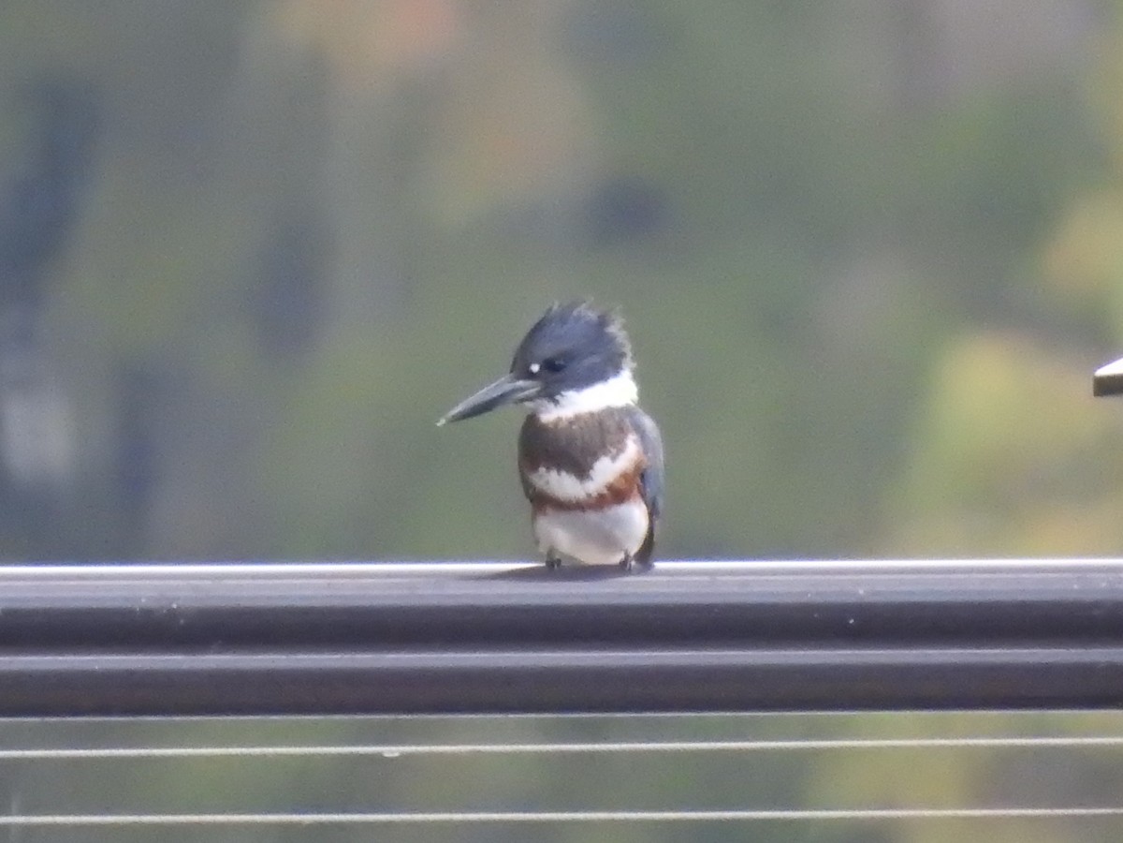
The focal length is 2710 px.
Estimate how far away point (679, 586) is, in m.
1.22
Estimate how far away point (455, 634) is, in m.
1.22
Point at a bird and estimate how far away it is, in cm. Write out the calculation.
Position in the image: (580, 438)
Opposite edges: (551, 305), (610, 564)
Span in pixels = √((610 − 551)² + (564 − 305)²) = 266 px
True span ≈ 16.2 cm
Distance = focal length × true span / span in pixels = 2710 × 16.2 / 266 = 165.0 cm
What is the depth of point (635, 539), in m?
1.67
